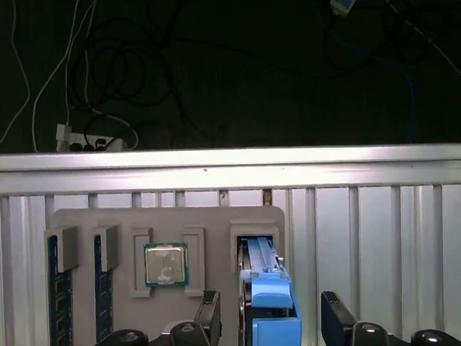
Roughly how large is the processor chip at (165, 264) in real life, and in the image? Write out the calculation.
Real span: about 3.6 cm
Opposite edges: (165, 244), (166, 285)
Apparent span = sqrt((166 - 165)^2 + (285 - 244)^2) = 41 px
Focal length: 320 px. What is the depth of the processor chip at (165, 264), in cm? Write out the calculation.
Distance from the camera = focal length * real span / apparent span = 320 * 3.6 / 41 = 28.1 cm
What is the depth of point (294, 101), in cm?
111.8
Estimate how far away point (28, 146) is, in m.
1.118
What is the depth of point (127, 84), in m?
1.115
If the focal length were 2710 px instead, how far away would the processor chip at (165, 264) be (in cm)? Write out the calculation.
Distance from the camera = focal length * real span / apparent span = 2710 * 3.6 / 41 = 238.0 cm
